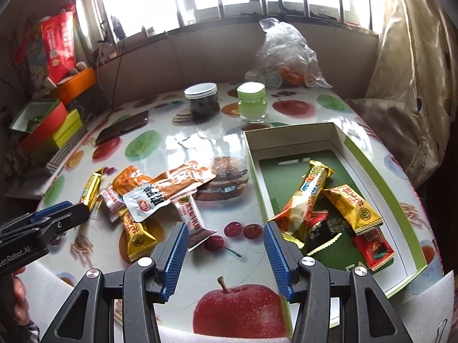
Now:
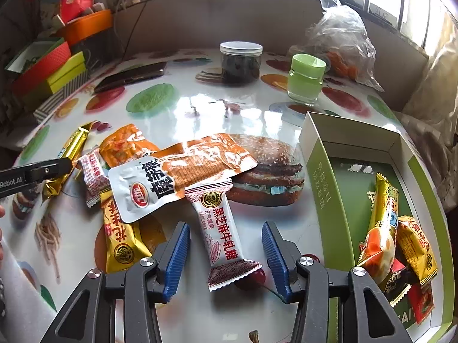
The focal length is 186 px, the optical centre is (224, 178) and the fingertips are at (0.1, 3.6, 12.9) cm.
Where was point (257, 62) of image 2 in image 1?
[215, 98]
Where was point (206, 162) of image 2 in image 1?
[182, 180]
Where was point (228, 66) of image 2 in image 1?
[194, 106]
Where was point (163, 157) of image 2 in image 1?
[155, 183]
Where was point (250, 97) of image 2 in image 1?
[213, 129]
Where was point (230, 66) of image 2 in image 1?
[196, 106]
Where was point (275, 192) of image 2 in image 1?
[227, 190]
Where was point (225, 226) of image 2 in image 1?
[192, 212]
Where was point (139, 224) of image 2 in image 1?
[145, 222]
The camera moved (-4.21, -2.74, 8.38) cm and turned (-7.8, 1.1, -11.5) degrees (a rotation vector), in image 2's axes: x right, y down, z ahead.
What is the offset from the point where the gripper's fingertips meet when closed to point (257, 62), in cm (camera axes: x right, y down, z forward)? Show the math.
Same point in image 1: (215, 98)
Lens distortion: too large to triangulate
Depth ~ 26.0 cm
Right of the camera ~ 5.5 cm
Down from the camera ~ -19.0 cm
Offset = (right, down, depth) - fingertips = (5.5, -19.0, 26.0) - (0.1, 3.6, 12.9) = (5.4, -22.6, 13.1) cm
If I closed now, would that point be between the fingertips? no
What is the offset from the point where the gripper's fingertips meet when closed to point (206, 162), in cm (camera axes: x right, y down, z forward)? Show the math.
Same point in image 1: (182, 180)
Lens distortion: too large to triangulate
Depth ~ 15.3 cm
Right of the camera = (x - centre x) * depth / focal length = (206 - 224) * 15.3 / 186 = -1.5 cm
Down from the camera = (y - centre y) * depth / focal length = (162 - 178) * 15.3 / 186 = -1.3 cm
Offset = (right, down, depth) - fingertips = (-1.5, -1.3, 15.3) - (0.1, 3.6, 12.9) = (-1.6, -4.9, 2.4) cm
If I closed now, would that point be between the fingertips? no
